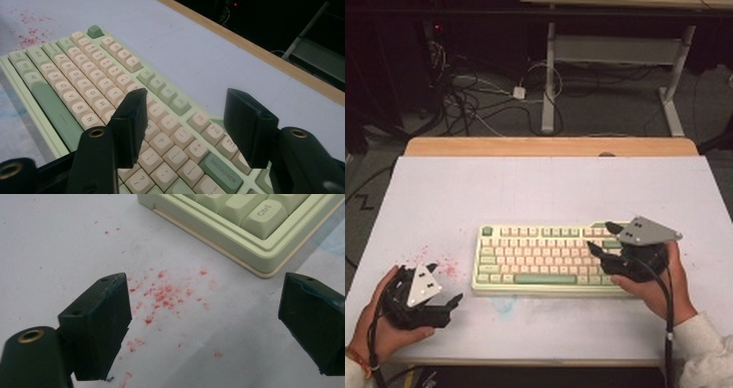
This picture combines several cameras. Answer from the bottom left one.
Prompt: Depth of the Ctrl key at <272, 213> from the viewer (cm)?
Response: 12.2 centimeters

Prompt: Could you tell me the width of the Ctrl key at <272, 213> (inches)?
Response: 0.9 inches

